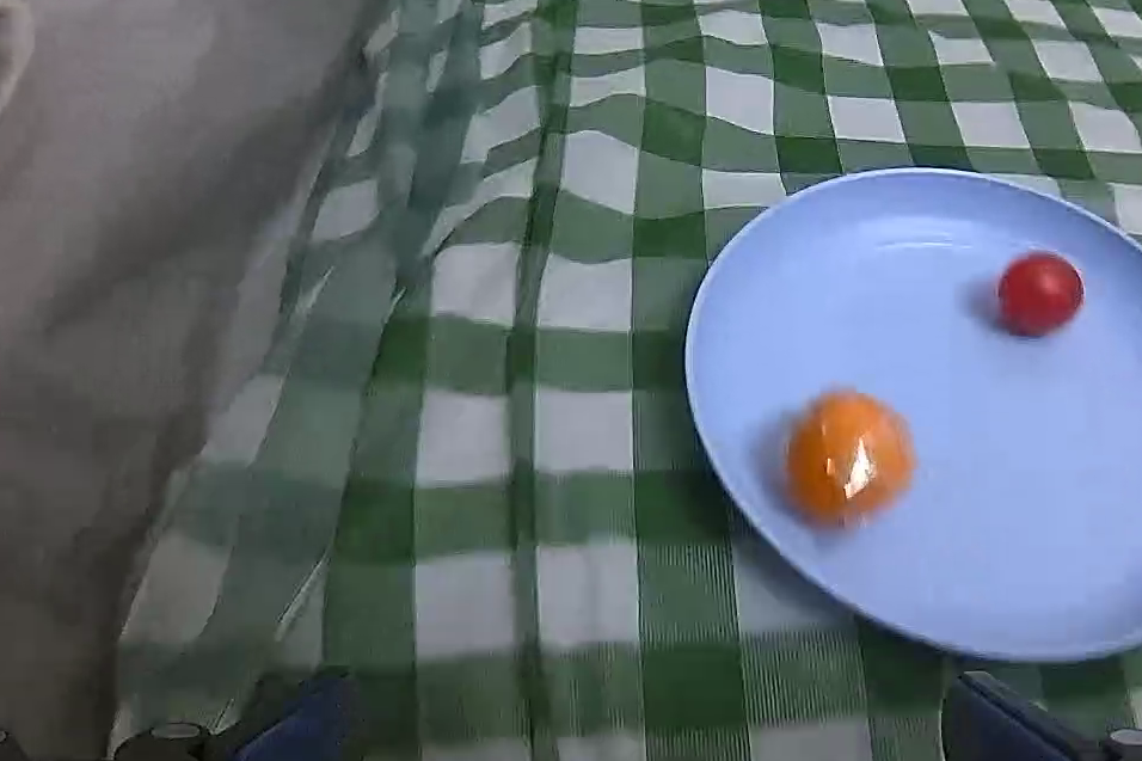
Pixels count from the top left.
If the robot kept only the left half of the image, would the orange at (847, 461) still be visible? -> No
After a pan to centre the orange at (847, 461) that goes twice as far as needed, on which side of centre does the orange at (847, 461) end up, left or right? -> Left
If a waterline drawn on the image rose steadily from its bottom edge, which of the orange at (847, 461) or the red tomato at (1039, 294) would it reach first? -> The orange
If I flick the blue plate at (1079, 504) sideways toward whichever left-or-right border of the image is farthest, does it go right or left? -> Left
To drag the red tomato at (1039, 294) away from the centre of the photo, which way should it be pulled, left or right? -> Right
